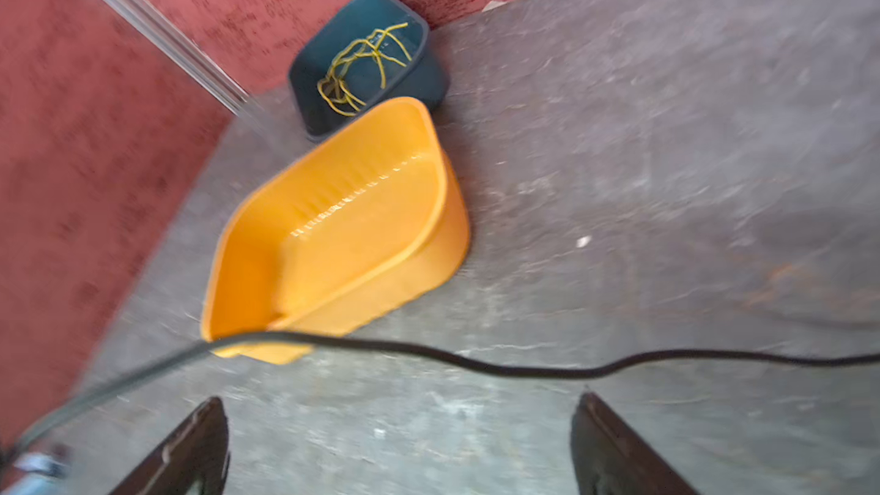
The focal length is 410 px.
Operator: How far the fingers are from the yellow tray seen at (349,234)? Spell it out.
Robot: twelve inches
